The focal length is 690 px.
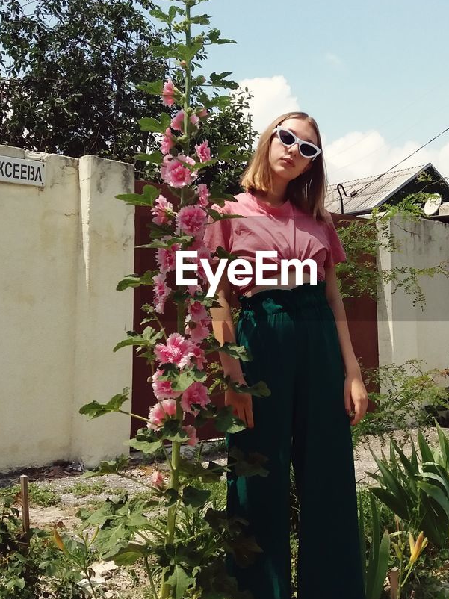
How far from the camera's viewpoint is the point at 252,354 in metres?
2.20

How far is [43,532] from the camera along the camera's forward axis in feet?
8.73

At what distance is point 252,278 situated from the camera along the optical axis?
2238 mm

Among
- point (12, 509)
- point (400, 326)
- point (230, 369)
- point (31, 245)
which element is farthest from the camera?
point (400, 326)

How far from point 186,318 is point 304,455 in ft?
1.99

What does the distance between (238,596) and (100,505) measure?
1.55 ft

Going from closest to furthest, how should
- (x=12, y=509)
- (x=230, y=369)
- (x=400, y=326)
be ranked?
(x=230, y=369) → (x=12, y=509) → (x=400, y=326)

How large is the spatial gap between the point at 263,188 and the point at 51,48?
33.4 feet

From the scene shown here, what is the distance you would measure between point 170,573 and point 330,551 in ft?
1.85

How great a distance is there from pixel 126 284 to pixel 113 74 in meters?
10.4

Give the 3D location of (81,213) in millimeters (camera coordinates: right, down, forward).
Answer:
(-1076, -646, 5215)

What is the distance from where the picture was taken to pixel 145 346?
6.33ft

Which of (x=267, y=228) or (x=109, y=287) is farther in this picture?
(x=109, y=287)

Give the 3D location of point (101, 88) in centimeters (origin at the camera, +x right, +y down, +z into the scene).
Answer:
(-203, -350, 1139)

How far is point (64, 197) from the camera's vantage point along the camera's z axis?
517cm

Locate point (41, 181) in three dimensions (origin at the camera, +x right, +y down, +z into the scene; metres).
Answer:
(-1.33, -0.86, 5.03)

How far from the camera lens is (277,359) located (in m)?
2.18

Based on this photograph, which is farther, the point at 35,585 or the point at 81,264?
the point at 81,264

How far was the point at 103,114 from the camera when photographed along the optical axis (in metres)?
11.5

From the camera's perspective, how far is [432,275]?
7.42m

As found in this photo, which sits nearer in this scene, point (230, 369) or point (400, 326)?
point (230, 369)

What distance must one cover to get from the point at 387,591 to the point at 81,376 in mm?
3102

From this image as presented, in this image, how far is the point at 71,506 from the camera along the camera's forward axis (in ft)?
13.6
